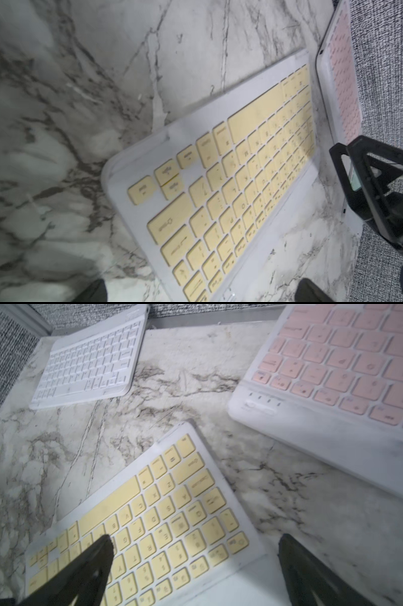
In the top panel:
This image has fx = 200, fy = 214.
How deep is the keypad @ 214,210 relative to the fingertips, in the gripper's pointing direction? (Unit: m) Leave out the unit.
0.054
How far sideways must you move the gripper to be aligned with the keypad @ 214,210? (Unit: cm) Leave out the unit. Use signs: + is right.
+1.2
